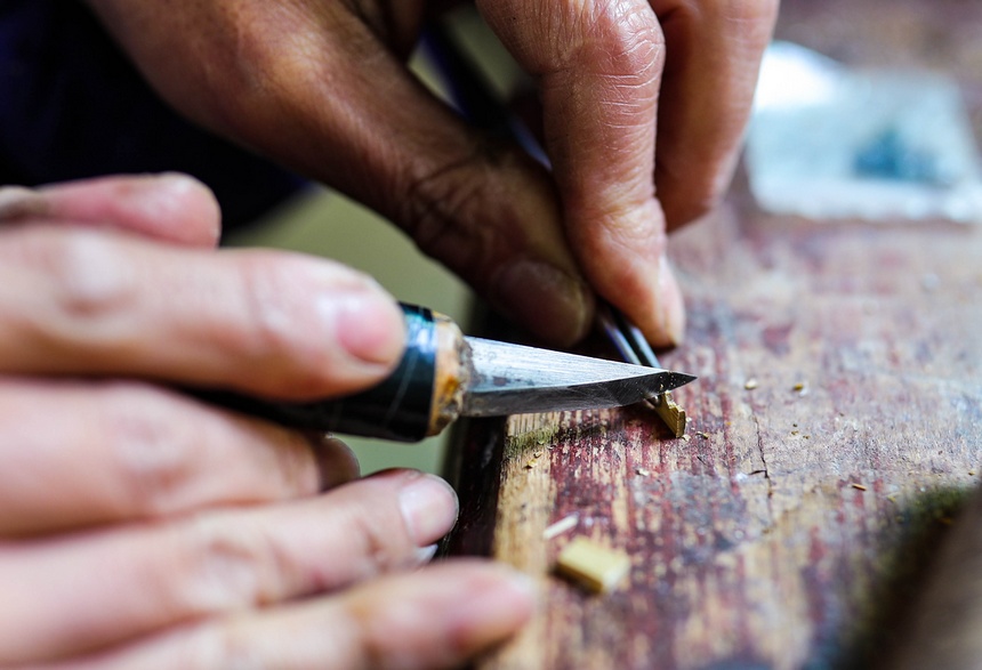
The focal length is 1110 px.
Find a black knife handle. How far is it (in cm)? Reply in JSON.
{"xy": [385, 401], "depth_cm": 13.9}
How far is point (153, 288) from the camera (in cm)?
12.4
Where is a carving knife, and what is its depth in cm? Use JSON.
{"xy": [463, 387], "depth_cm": 14.4}
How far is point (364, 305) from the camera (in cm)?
13.2
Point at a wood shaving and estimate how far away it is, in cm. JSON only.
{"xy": [593, 565], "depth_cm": 13.7}
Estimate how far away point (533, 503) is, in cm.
15.1
